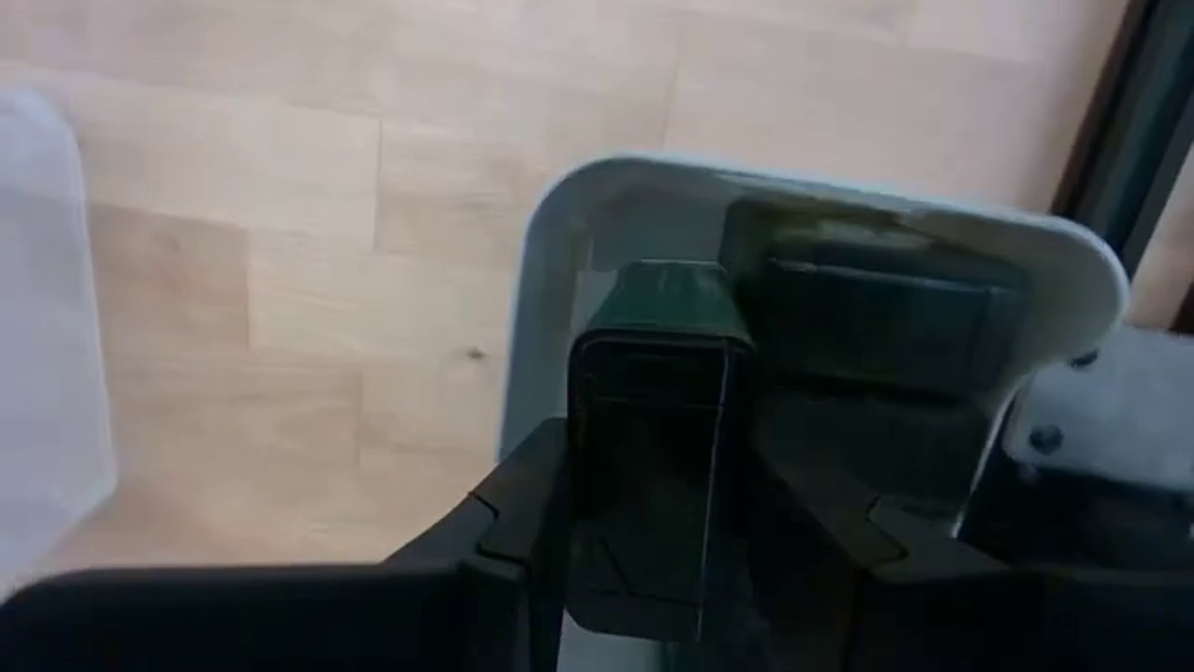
What does the black box at [648, 420] measure lengthwise (m)? Tell me briefly.
=> 0.073 metres or so.
What would you say the width of the black box at [648, 420] is (m)? Answer in a sentence.
=> It measures about 0.023 metres.
